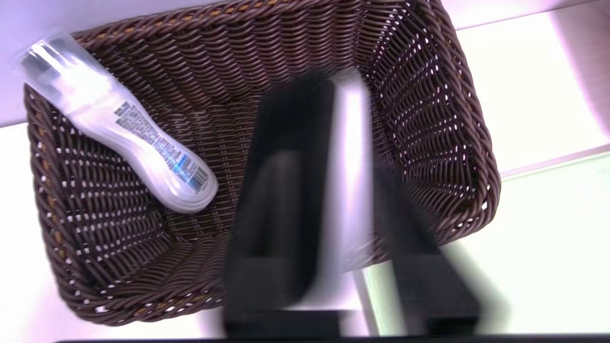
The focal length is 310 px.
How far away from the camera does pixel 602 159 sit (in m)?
0.31

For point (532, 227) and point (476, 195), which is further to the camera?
point (532, 227)

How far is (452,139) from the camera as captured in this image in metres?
0.23

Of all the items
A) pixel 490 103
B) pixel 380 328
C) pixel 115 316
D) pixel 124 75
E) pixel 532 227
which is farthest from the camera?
pixel 490 103

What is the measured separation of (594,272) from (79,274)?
0.43 metres

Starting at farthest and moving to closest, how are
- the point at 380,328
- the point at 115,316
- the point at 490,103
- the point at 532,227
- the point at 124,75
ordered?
the point at 490,103, the point at 532,227, the point at 380,328, the point at 124,75, the point at 115,316

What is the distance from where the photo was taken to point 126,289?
20.3 cm

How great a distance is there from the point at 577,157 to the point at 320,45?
28.4cm

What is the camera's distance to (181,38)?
0.23 meters

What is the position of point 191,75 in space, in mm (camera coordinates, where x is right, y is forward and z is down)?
(-98, 264, -85)

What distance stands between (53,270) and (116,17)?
0.17 meters

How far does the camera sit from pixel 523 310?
11.10 inches

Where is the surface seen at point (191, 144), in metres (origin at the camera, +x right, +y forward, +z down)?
(-0.110, 0.299, -0.029)

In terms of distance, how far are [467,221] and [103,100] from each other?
0.831ft

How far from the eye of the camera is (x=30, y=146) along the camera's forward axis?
20.0 cm

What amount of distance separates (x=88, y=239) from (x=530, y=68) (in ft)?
1.45

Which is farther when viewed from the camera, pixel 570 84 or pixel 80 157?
pixel 570 84

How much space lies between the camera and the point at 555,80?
1.082 ft

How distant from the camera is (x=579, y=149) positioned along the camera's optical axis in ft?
1.03

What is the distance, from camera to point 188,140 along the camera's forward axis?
0.30m

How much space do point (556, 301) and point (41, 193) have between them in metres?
0.43

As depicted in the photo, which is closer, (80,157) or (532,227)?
(80,157)

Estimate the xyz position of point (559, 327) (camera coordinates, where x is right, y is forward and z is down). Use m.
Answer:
(0.234, 0.279, 0.141)
